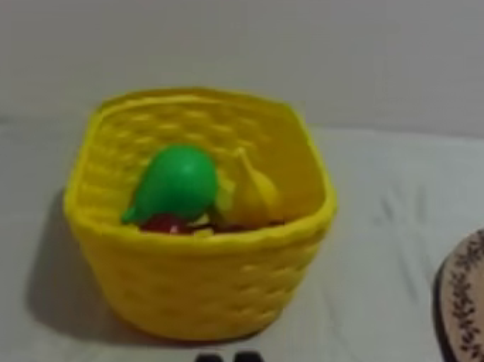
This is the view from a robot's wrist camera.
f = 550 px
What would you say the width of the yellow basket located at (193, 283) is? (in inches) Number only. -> 7.3
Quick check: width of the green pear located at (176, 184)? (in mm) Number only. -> 70
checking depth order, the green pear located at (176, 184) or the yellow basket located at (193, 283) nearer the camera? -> yellow basket
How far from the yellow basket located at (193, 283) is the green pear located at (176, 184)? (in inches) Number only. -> 5.5
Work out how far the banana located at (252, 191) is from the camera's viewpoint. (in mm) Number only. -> 473
